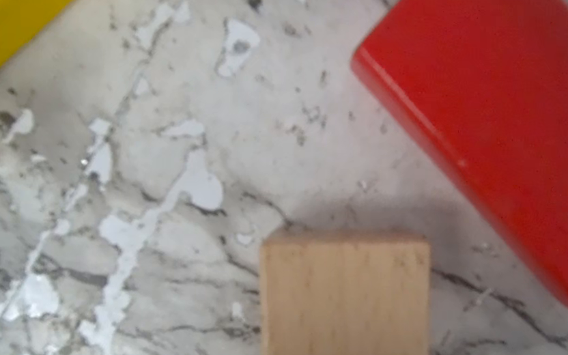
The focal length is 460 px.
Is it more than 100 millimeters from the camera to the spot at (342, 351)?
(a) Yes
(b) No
b
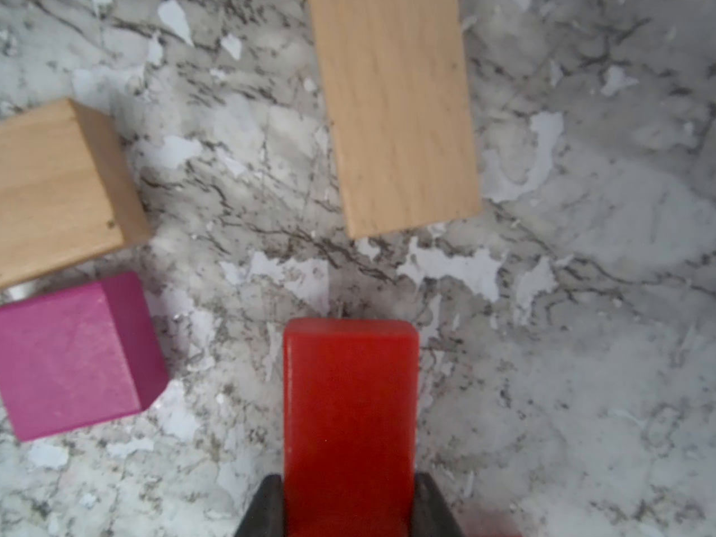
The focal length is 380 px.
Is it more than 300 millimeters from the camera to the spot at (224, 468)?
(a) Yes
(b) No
b
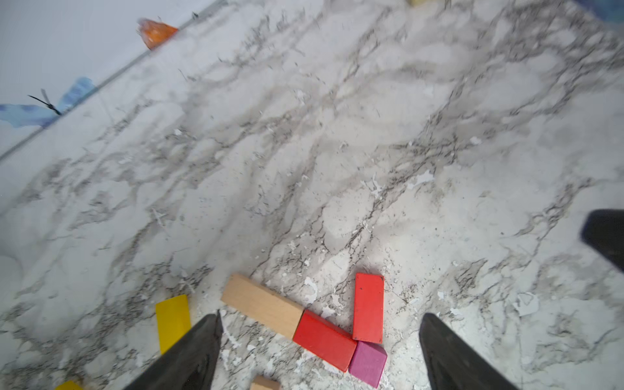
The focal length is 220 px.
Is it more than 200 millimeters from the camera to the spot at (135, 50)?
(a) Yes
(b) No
a
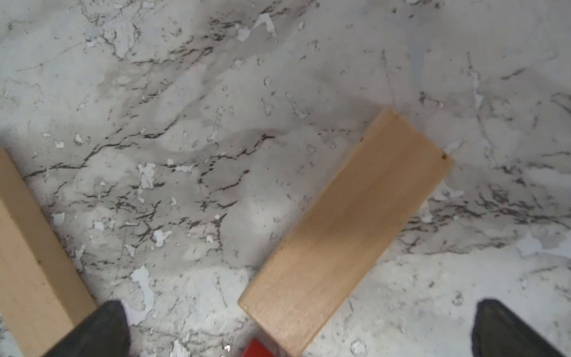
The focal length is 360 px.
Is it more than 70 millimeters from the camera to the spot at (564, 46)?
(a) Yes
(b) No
a
